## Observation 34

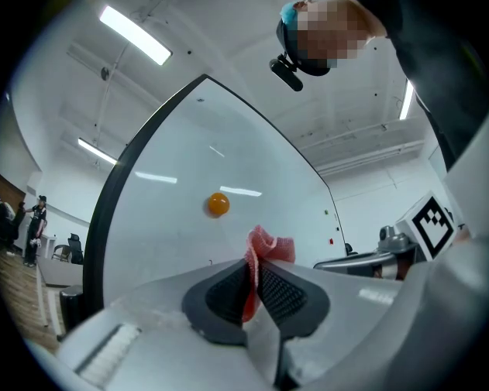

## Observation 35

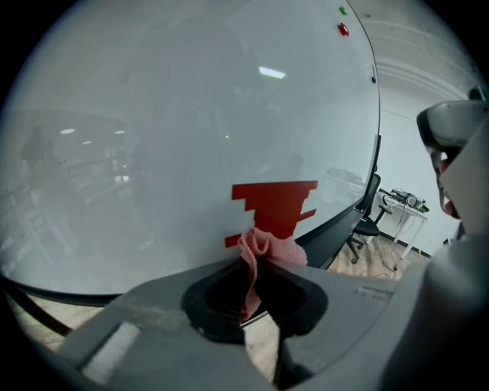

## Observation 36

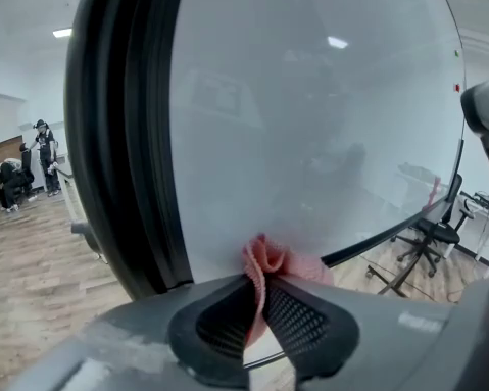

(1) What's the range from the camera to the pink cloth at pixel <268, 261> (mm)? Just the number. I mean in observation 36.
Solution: 103
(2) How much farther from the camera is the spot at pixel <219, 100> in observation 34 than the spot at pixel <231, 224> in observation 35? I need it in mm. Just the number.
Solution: 187
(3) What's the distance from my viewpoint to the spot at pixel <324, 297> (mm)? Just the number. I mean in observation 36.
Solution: 63
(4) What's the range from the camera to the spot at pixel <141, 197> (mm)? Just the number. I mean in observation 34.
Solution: 107
